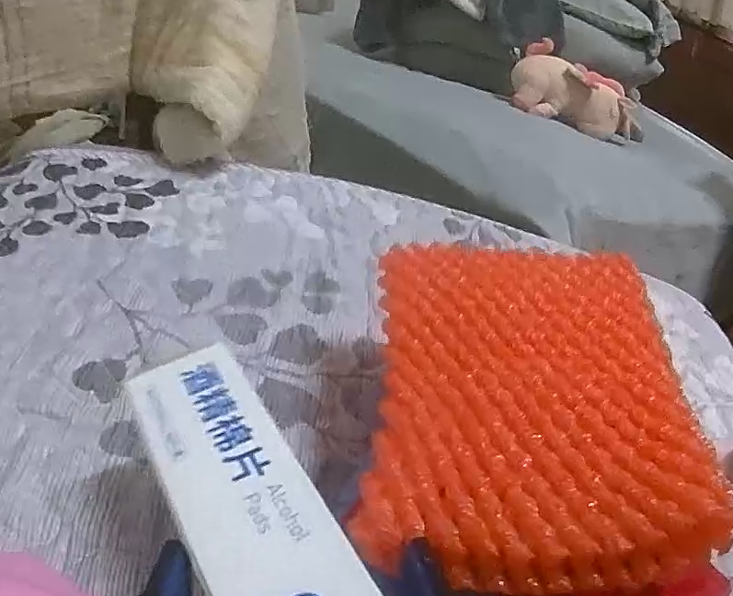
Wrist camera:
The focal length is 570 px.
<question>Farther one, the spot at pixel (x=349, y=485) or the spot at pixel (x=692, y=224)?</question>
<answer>the spot at pixel (x=692, y=224)</answer>
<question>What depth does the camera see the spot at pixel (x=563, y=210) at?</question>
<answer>approx. 68 cm</answer>
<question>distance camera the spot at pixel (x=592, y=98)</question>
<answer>approx. 114 cm</answer>
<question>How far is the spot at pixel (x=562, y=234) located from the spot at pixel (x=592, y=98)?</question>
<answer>approx. 67 cm</answer>
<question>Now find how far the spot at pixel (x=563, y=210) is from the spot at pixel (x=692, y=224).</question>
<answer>approx. 47 cm</answer>
